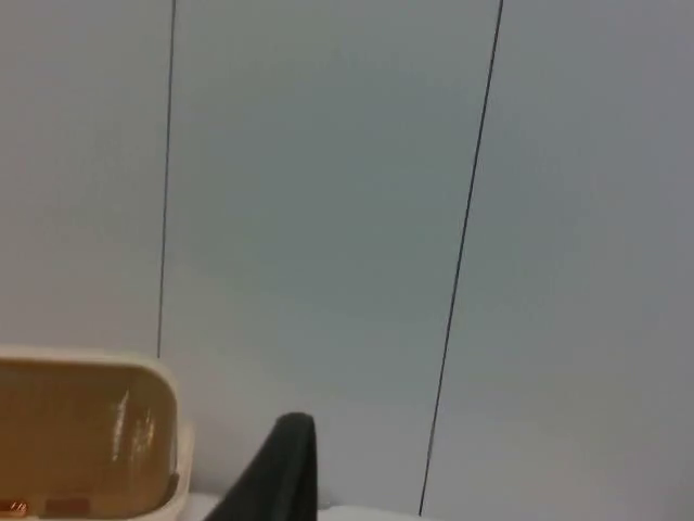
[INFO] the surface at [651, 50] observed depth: 0.792 meters
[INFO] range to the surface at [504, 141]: 0.832 meters
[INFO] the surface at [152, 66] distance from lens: 0.847 meters
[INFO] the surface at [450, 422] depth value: 0.935 meters
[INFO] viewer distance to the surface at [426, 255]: 0.877 meters
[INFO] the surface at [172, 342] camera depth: 0.944 meters
